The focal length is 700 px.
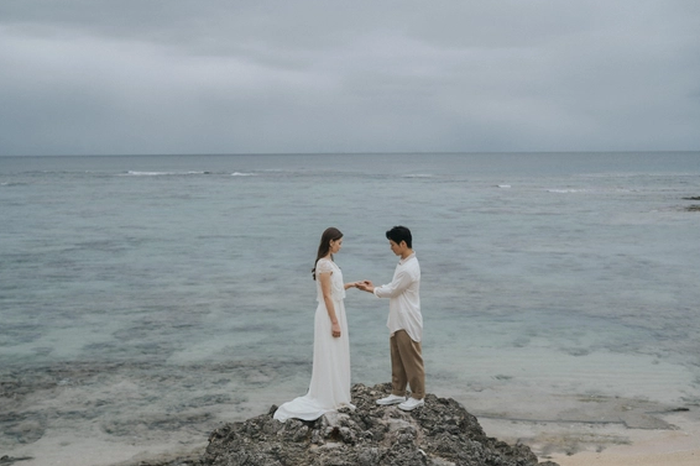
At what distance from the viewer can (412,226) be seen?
32573 millimetres

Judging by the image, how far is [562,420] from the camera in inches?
355

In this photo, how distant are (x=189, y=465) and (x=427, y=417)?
2204 millimetres

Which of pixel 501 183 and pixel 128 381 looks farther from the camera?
pixel 501 183

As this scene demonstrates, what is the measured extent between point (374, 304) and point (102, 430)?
7.80 metres

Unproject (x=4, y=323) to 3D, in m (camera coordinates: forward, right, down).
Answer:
(14.27, -7.04, 1.84)

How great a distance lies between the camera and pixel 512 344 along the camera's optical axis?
12594 mm

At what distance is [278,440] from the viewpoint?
19.7ft

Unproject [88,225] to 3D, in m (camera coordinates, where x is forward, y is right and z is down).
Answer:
(32.33, -12.07, -0.34)

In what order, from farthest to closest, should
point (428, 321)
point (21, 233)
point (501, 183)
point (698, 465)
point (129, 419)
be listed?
point (501, 183)
point (21, 233)
point (428, 321)
point (129, 419)
point (698, 465)

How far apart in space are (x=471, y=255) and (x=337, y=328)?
17.6 metres

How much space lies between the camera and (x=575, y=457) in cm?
778

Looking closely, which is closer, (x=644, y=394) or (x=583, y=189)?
(x=644, y=394)

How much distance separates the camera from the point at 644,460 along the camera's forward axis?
765cm

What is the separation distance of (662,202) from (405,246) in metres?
41.7

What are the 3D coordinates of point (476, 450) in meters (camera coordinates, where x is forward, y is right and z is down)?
(6.09, 1.10, 1.89)

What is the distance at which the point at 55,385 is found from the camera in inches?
410

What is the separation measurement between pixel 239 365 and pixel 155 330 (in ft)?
9.67

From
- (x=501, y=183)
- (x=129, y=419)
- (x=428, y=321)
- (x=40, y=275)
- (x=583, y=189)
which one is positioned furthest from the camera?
(x=501, y=183)

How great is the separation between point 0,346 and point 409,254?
9.26 m

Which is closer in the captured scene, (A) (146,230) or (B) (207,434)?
(B) (207,434)

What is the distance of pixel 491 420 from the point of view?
9.11m

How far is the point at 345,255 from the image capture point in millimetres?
23655
